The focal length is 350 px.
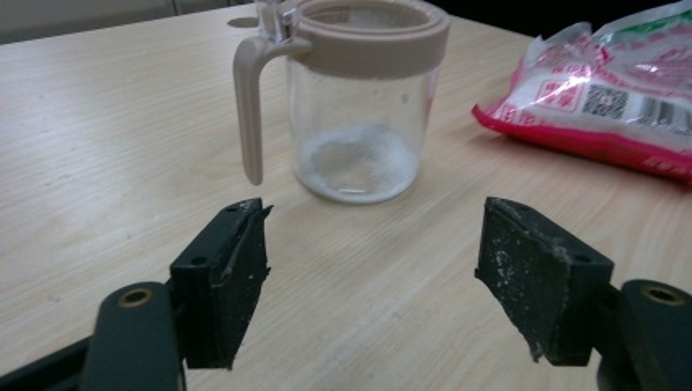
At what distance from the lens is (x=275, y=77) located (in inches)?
12.94

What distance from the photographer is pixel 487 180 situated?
22.0cm

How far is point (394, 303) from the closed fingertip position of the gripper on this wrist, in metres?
0.06

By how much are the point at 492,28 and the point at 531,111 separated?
12.44 inches

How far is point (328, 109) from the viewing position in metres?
0.16

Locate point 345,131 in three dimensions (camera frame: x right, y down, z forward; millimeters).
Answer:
(0, -30, 169)

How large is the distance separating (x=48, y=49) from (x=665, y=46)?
57.0 cm

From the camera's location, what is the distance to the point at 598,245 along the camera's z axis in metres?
0.18

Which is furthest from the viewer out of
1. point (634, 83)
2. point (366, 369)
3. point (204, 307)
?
point (634, 83)

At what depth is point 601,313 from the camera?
0.07 meters

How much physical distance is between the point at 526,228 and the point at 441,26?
109 mm

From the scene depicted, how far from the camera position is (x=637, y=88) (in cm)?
22.2

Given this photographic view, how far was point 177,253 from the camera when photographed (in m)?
0.17

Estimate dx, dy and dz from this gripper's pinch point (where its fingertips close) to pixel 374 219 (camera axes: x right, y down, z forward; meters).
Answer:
(0.006, 0.006, 0.078)

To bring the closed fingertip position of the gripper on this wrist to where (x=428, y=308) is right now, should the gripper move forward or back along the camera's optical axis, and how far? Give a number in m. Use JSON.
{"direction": "forward", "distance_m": 0.037}

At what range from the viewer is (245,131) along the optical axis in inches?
6.27

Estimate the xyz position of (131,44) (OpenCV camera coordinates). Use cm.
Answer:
(-23.2, -16.4, 38.1)

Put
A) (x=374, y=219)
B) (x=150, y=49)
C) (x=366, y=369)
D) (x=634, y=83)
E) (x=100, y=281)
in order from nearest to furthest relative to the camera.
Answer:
(x=366, y=369) < (x=100, y=281) < (x=374, y=219) < (x=634, y=83) < (x=150, y=49)

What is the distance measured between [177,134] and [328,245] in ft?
0.48

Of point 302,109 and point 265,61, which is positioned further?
point 302,109

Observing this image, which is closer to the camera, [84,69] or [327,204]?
[327,204]

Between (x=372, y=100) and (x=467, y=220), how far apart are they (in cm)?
8.6

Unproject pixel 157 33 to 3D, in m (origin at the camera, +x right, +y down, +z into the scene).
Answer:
(-0.221, -0.191, 0.414)

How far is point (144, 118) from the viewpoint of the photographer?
10.30 inches

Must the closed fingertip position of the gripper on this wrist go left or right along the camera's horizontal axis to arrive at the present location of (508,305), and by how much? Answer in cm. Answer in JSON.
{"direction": "right", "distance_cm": 3.0}

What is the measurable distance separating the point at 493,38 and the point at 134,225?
454 millimetres

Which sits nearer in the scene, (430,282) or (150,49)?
(430,282)
